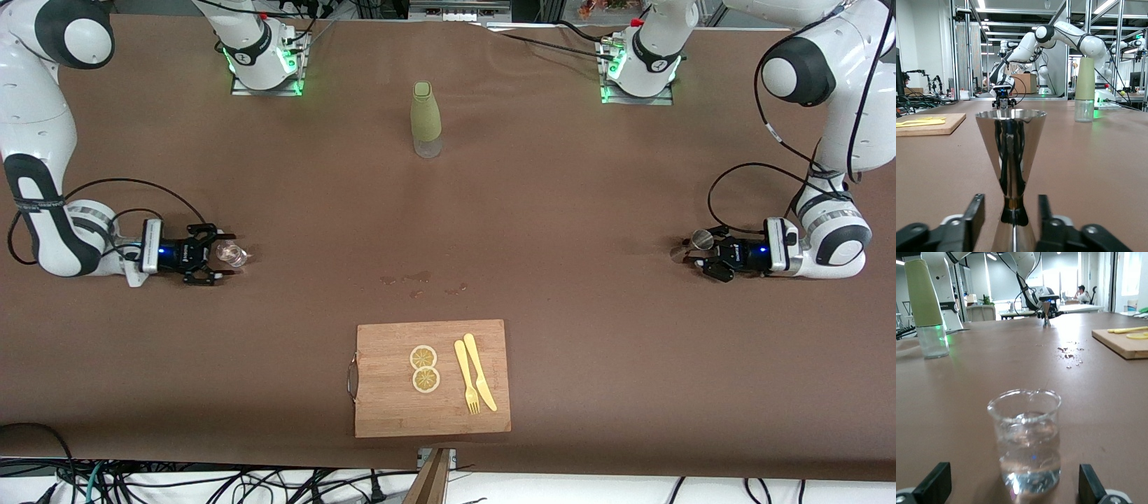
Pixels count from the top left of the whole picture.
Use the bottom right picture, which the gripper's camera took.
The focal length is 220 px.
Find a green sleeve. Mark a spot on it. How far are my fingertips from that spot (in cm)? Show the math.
Where the fingertips would meet: at (1017, 468), depth ≈ 16.4 cm
Green sleeve: at (926, 306), depth ≈ 53.0 cm
Ahead = object depth - fingertip depth = 53.0 - 16.4 = 36.6 cm
Right of the fingertips ≈ -24.6 cm
Down from the fingertips ≈ -26.2 cm
Distance = √(ahead² + right² + down²) = √(36.6² + (-24.6)² + (-26.2)²) = 51.3 cm
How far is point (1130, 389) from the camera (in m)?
0.298
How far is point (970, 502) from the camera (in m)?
0.144
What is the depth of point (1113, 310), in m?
1.643
